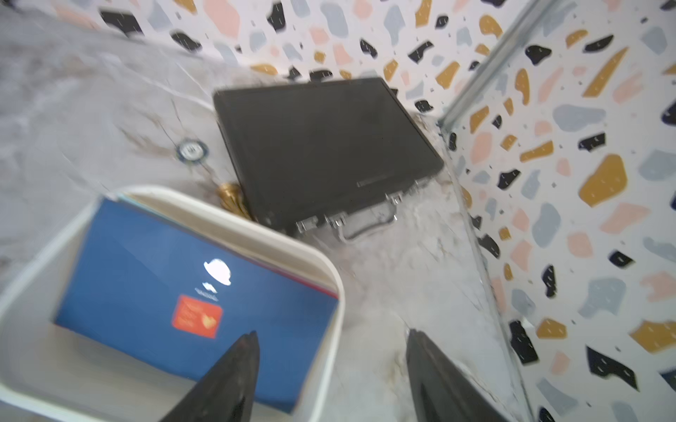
The distance from the gripper fingertips to the white box near (x=331, y=282) is what? Give it in cm. Roughly is fine. Spell it out.
Fifteen centimetres.
